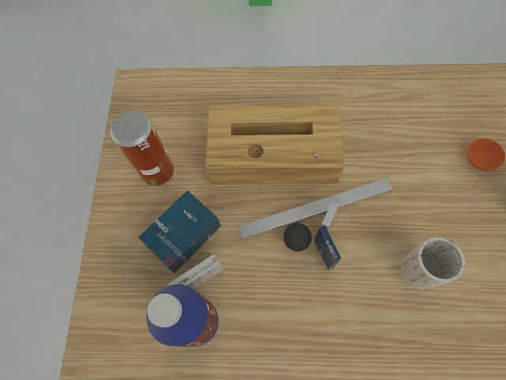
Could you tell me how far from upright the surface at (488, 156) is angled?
Roughly 90°.

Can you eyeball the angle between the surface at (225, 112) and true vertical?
Roughly 90°.

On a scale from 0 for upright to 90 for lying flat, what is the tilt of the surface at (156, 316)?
Roughly 90°.

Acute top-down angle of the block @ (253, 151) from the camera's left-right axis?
Roughly 1°.

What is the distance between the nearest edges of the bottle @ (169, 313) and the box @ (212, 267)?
Roughly 0.7 centimetres.

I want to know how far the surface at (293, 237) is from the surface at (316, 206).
Roughly 7.6 centimetres.

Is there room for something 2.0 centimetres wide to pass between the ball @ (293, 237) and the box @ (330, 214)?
No.

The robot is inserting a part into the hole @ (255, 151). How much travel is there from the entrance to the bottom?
Roughly 1.6 centimetres.

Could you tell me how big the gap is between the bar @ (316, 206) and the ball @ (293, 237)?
Roughly 1.1 centimetres.

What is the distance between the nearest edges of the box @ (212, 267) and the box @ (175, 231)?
Roughly 1.9 centimetres.

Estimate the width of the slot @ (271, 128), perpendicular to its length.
Roughly 2.1 centimetres.

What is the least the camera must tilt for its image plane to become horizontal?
Roughly 22°.

